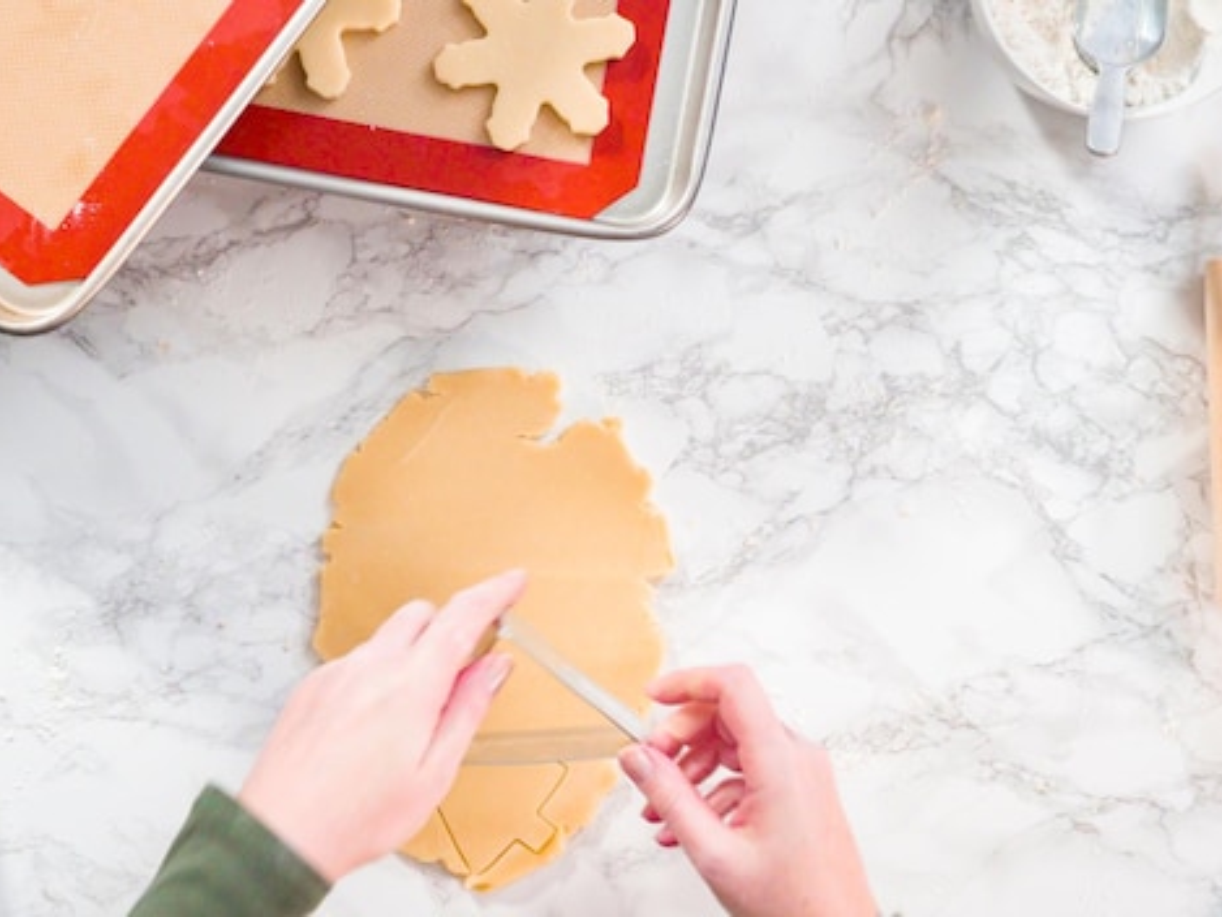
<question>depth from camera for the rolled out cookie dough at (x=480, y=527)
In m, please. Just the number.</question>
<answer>1.40</answer>
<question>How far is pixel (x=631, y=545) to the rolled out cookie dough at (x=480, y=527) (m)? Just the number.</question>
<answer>0.10</answer>
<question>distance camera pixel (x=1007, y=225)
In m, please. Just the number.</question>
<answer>1.42</answer>
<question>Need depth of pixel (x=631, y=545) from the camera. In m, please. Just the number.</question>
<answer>1.41</answer>
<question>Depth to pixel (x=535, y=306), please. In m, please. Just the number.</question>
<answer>1.42</answer>
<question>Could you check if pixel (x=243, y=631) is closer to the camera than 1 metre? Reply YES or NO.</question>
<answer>NO</answer>
